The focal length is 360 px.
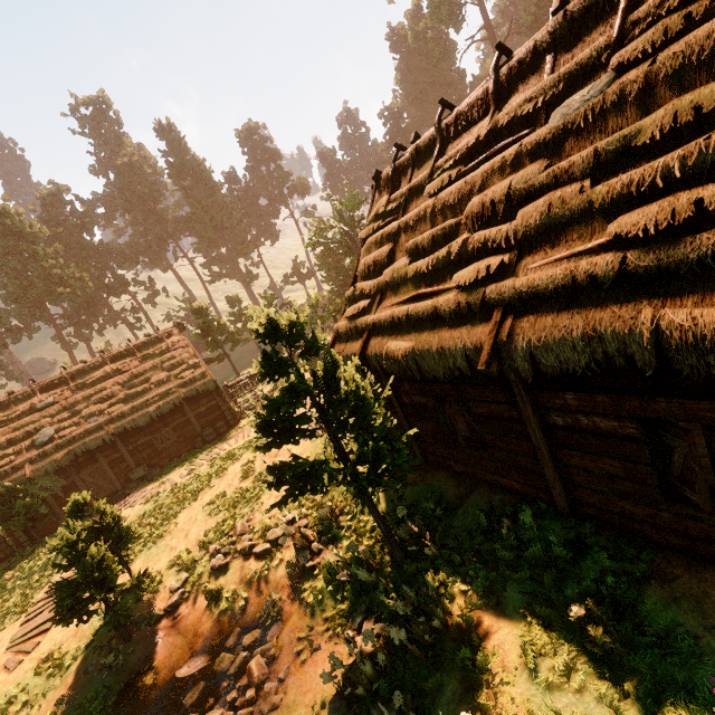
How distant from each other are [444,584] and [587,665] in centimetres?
262

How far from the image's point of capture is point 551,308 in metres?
4.75

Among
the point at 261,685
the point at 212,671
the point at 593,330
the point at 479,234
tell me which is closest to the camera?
the point at 593,330

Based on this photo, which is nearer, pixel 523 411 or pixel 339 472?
pixel 523 411

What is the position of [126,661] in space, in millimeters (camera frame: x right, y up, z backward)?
(-6020, -7943, -9328)

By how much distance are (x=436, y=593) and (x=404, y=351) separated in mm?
4625

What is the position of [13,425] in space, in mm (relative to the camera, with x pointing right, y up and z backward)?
(-19519, -3840, -20312)

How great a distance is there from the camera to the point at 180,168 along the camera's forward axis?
54.4 m

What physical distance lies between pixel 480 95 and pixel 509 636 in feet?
32.8

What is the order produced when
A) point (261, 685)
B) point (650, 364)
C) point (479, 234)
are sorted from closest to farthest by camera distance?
point (650, 364), point (479, 234), point (261, 685)

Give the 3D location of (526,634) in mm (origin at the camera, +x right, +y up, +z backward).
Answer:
(2452, -4006, -5180)

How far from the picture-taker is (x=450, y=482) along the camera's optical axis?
340 inches

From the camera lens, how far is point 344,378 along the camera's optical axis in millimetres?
6953

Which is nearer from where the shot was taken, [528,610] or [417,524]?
[528,610]

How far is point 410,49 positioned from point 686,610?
7548 cm

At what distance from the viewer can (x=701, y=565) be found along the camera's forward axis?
4703 millimetres

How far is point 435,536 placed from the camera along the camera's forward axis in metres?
7.53

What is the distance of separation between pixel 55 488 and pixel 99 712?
15356 millimetres

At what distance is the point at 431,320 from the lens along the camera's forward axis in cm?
699

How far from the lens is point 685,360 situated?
3.50m

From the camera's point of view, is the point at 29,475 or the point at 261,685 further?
the point at 29,475

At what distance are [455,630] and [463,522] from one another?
2.08m

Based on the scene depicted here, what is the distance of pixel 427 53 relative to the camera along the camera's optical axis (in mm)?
56125
